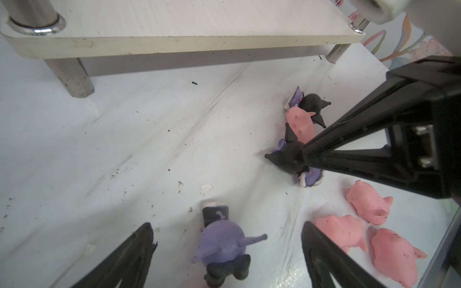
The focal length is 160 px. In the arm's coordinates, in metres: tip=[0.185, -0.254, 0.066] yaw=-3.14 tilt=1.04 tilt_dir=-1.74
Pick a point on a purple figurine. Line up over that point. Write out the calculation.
Purple figurine: at (223, 243)
Spot straight below the gripper: (217, 235)
Gap right in the picture: about 0.004 m
Gap up in the picture: about -0.004 m
Picture right, in the arm's axes = (cos(yaw), sin(yaw)) = (cos(-3.14), sin(-3.14)) = (-1.000, -0.002)
Picture up, in the arm's axes = (-sin(yaw), cos(yaw)) = (0.002, -1.000)
Move = gap right * picture right + gap up * picture up = 0.004 * (-1.000, -0.002) + (-0.004) * (0.002, -1.000) = (-0.004, 0.004) m
New position = tip + move = (0.185, -0.254) + (-0.004, 0.004) = (0.181, -0.250) m
Length of the move = sqrt((-0.004)^2 + 0.004^2) = 0.006 m
Already lined up (within 0.02 m)? 0.006 < 0.02, so yes
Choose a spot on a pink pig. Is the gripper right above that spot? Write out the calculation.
Pink pig: at (396, 255)
Spot straight below the gripper: (217, 235)
Gap right in the picture: about 0.184 m
Gap up in the picture: about -0.015 m
Picture right, in the arm's axes = (cos(yaw), sin(yaw)) = (cos(-3.14), sin(-3.14)) = (-1.000, -0.002)
Picture up, in the arm's axes = (-sin(yaw), cos(yaw)) = (0.002, -1.000)
Move = gap right * picture right + gap up * picture up = 0.184 * (-1.000, -0.002) + (-0.015) * (0.002, -1.000) = (-0.184, 0.015) m
New position = tip + move = (0.185, -0.254) + (-0.184, 0.015) = (0.001, -0.239) m
Length of the move = sqrt((-0.184)^2 + 0.015^2) = 0.185 m
Lined up (within 0.02 m)? 0.185 >= 0.02, so no
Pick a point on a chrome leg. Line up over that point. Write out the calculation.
Chrome leg: at (360, 22)
Spot straight below the gripper: (217, 235)
Gap right in the picture: about 0.260 m
Gap up in the picture: about 0.330 m
Picture right, in the arm's axes = (cos(yaw), sin(yaw)) = (cos(-3.14), sin(-3.14)) = (-1.000, -0.002)
Picture up, in the arm's axes = (-sin(yaw), cos(yaw)) = (0.002, -1.000)
Move = gap right * picture right + gap up * picture up = 0.260 * (-1.000, -0.002) + 0.330 * (0.002, -1.000) = (-0.259, -0.331) m
New position = tip + move = (0.185, -0.254) + (-0.259, -0.331) = (-0.074, -0.585) m
Length of the move = sqrt((-0.259)^2 + (-0.331)^2) = 0.420 m
Already lined up (within 0.02 m)? 0.420 >= 0.02, so no
